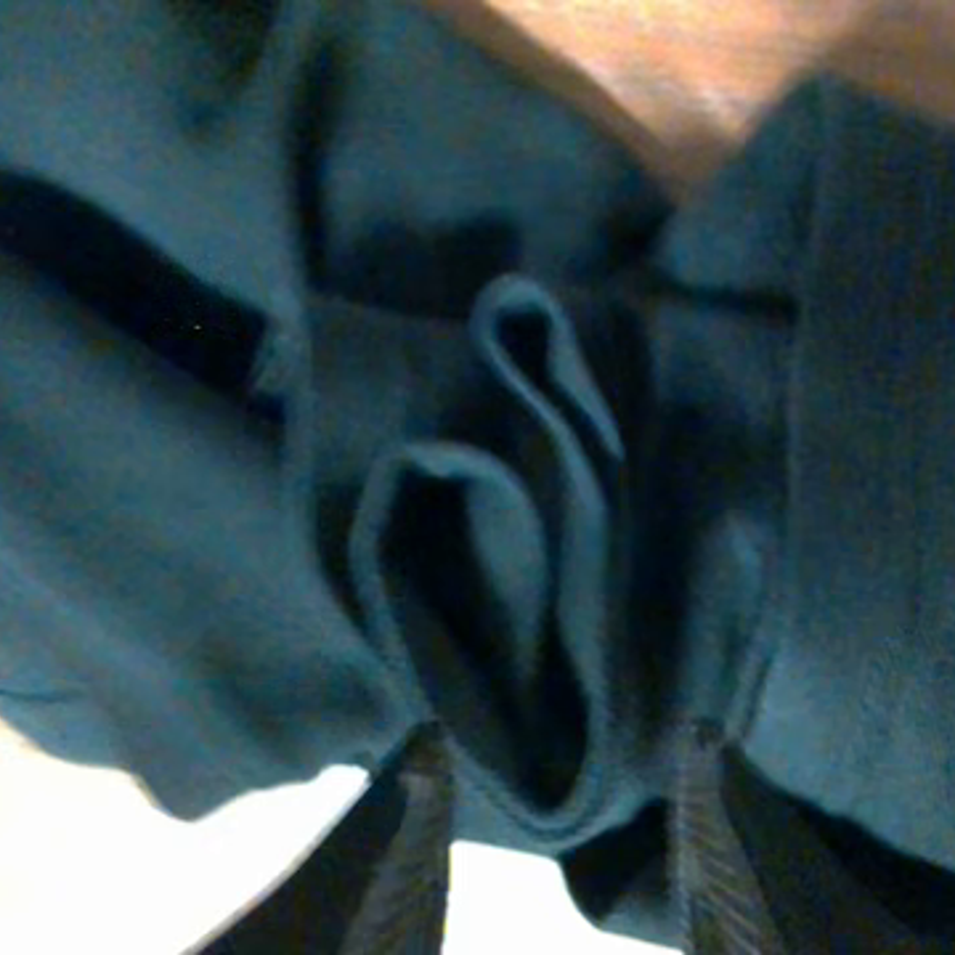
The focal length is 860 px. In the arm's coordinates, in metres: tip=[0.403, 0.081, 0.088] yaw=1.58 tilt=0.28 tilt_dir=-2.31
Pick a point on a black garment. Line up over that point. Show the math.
Black garment: pixel (884, 462)
Where the gripper would land: (624, 629)
Error right in the picture ≈ 0.039 m
Error up in the picture ≈ 0.027 m
Picture right, in the arm's axes = (cos(yaw), sin(yaw)) = (cos(1.58), sin(1.58)) = (-0.009, 1.000)
Picture up, in the arm's axes = (-sin(yaw), cos(yaw)) = (-1.000, -0.009)
Move = error right · picture right + error up · picture up = 0.039 · (-0.009, 1.000) + 0.027 · (-1.000, -0.009) = (-0.027, 0.039) m
Target = tip + move = (0.403, 0.081) + (-0.027, 0.039) = (0.376, 0.120) m
Distance to move = √((-0.027)² + 0.039²) = 0.047 m
Lined up before moving (within 0.02 m)? 0.047 ≥ 0.02, so no
